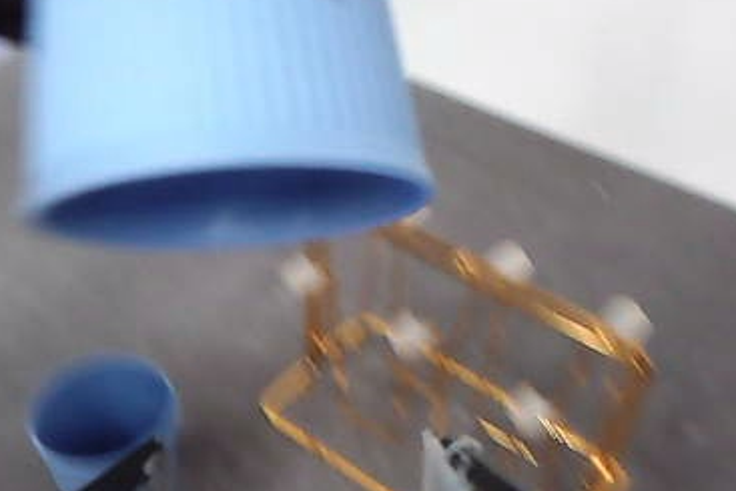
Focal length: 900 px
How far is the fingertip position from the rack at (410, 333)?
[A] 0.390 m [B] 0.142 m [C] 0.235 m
[A] 0.390 m
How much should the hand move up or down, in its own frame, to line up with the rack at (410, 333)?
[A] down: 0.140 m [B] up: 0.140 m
[A] down: 0.140 m
